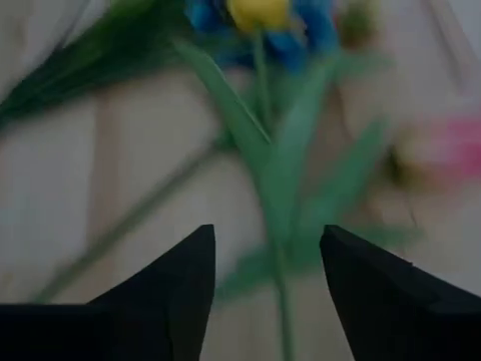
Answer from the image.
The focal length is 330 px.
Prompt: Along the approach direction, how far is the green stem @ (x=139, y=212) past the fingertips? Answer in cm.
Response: 4.4 cm more.

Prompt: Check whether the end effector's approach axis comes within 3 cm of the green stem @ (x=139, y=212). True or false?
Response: false

